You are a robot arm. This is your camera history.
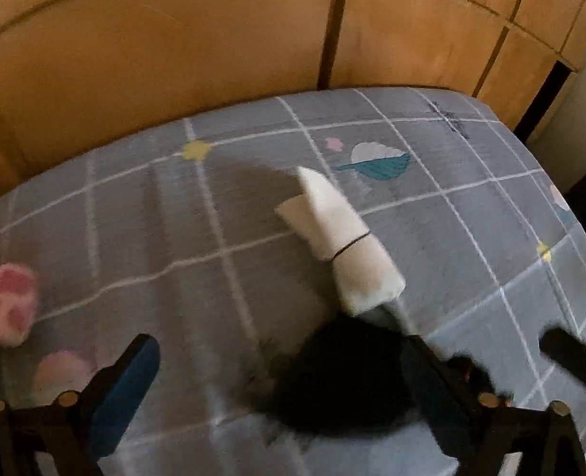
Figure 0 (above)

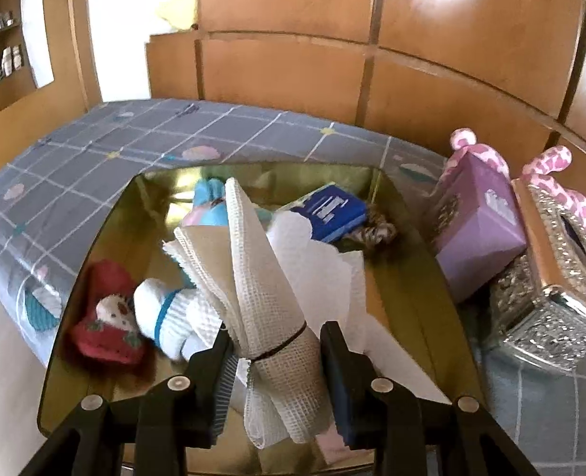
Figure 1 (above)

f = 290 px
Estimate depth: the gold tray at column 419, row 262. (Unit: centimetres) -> around 23.4 centimeters
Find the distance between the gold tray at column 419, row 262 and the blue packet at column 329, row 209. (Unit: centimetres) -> around 9.6 centimeters
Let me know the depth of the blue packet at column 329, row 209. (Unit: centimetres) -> around 27.4 centimeters
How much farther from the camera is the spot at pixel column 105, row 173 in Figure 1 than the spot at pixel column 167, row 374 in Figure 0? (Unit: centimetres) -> 22.9 centimeters
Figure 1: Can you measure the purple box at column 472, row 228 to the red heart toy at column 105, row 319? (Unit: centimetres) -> around 28.0 centimeters
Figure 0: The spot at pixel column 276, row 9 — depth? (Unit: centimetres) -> around 23.2 centimeters
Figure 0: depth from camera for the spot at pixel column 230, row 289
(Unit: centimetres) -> around 18.8 centimeters
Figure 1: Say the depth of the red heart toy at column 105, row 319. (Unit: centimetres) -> around 17.0 centimeters
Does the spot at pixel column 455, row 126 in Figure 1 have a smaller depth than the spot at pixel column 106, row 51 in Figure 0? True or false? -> false
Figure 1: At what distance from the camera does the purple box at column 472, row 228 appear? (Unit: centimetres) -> around 19.8 centimeters
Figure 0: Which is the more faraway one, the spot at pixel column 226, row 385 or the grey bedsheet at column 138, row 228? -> the grey bedsheet at column 138, row 228
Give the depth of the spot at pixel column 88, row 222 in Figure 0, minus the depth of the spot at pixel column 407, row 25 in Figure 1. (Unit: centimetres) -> -18.2 centimeters
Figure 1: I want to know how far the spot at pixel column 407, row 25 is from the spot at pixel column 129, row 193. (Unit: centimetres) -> around 50.3 centimeters
